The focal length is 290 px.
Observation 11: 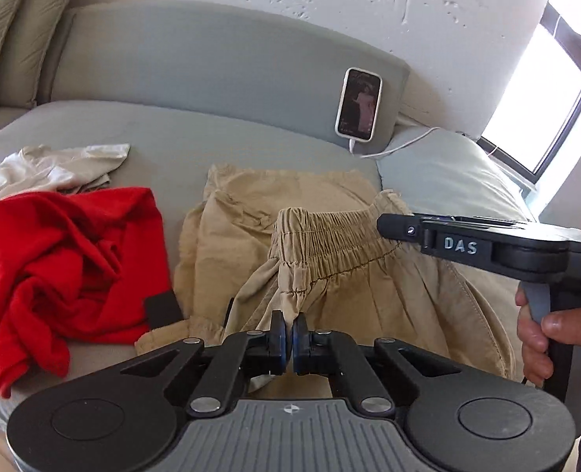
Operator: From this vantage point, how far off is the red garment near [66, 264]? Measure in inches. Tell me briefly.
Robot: Approximately 6.0 inches.
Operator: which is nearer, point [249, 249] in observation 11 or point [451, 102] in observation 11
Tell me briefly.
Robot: Point [249, 249] in observation 11, it seems.
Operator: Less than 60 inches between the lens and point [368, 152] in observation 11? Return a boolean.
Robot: true
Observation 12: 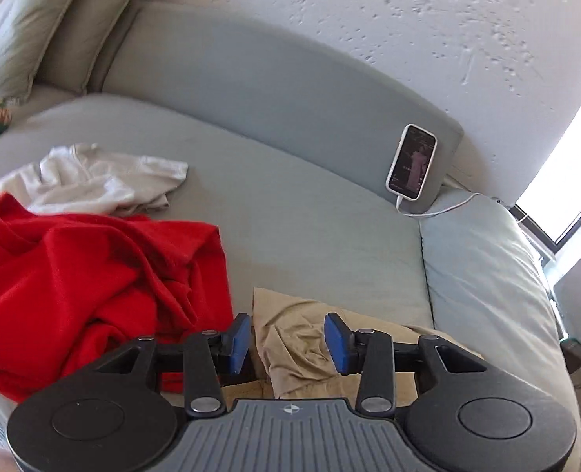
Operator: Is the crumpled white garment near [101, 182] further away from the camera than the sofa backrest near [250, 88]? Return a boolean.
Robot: false
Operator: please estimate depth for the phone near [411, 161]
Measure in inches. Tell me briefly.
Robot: Approximately 23.0 inches.
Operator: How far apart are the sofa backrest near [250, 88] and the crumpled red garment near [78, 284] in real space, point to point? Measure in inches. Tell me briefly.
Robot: Straight line: 22.2 inches.
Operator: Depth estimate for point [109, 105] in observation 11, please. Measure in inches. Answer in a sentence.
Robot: Its depth is about 19.2 inches.
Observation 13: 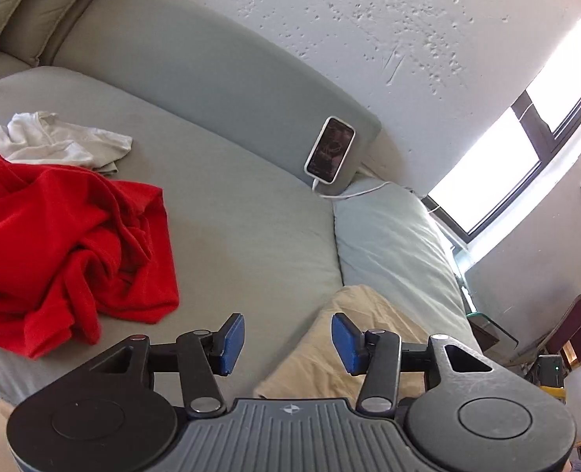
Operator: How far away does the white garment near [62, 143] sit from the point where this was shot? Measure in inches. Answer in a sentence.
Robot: It's about 10.1 inches away.
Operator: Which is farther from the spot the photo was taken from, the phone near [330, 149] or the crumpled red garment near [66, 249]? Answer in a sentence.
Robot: The phone, it's more distant.
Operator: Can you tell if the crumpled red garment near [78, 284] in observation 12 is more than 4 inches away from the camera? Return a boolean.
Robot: true
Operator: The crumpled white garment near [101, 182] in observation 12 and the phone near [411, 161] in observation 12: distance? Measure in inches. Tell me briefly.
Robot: About 22.6 inches, straight-line.
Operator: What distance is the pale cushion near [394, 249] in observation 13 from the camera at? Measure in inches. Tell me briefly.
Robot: Roughly 22.2 inches from the viewpoint.
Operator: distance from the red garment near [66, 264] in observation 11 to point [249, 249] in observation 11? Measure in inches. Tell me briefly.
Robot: Close to 6.1 inches.
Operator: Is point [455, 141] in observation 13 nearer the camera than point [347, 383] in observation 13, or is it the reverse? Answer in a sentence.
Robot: Point [347, 383] in observation 13 is the nearer one.
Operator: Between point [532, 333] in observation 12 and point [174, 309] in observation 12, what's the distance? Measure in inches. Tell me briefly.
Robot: Close to 19.8 inches.
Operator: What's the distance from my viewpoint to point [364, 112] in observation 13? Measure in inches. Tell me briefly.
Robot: Looks like 27.7 inches.
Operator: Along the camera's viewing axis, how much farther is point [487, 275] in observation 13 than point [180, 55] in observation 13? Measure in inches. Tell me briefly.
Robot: Around 26.0 inches deeper.
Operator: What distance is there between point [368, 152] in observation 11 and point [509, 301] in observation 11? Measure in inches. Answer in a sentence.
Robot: It comes to 16.7 inches.
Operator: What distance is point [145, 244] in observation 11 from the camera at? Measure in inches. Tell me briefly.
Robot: Approximately 9.7 inches.
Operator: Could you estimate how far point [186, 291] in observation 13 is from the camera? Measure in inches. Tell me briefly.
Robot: Estimated at 11.3 inches.
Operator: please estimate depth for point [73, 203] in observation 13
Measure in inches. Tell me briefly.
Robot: About 6.5 inches.
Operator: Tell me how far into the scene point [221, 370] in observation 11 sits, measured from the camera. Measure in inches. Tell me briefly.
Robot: Maybe 2.9 inches.
